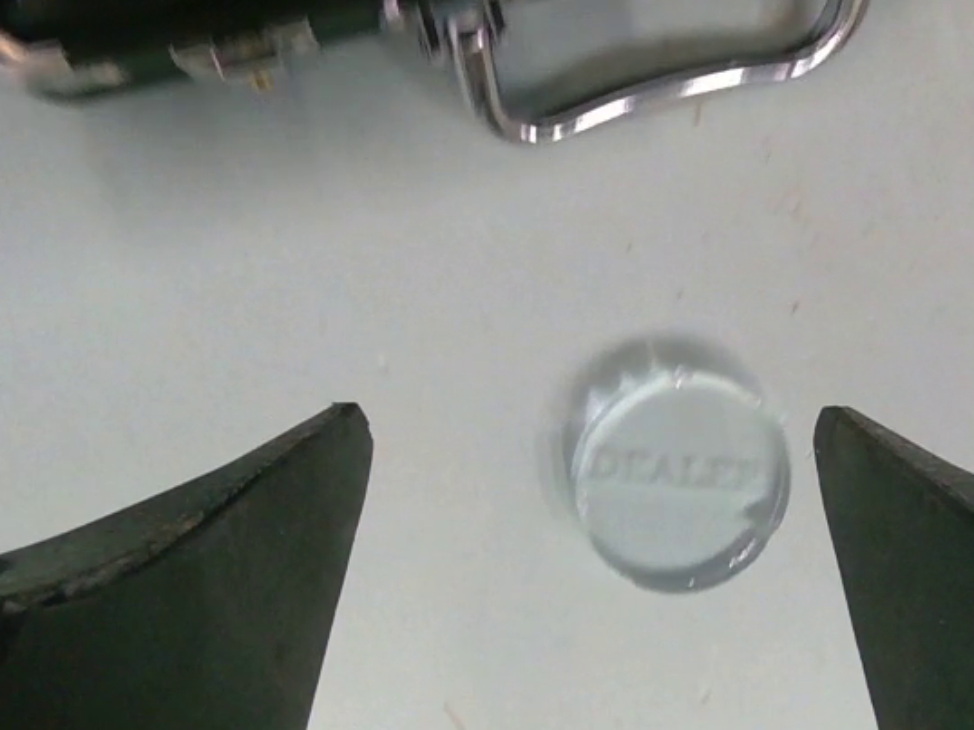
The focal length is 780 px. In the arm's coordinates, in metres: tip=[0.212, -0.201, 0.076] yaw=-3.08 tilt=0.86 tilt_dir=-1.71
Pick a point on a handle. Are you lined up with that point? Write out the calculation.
Handle: pixel (466, 28)
Spot straight below the gripper: (532, 385)
Gap right in the picture ~ -0.020 m
Gap up in the picture ~ 0.085 m
Picture right, in the arm's axes = (cos(yaw), sin(yaw)) = (cos(-3.08), sin(-3.08)) = (-0.998, -0.062)
Picture up, in the arm's axes = (-sin(yaw), cos(yaw)) = (0.062, -0.998)
Move = gap right * picture right + gap up * picture up = -0.020 * (-0.998, -0.062) + 0.085 * (0.062, -0.998) = (0.025, -0.084) m
Target = tip + move = (0.212, -0.201) + (0.025, -0.084) = (0.237, -0.285) m
Length of the move = sqrt(0.025**2 + (-0.084)**2) = 0.088 m
Lined up (within 0.02 m)? 0.088 >= 0.02, so no
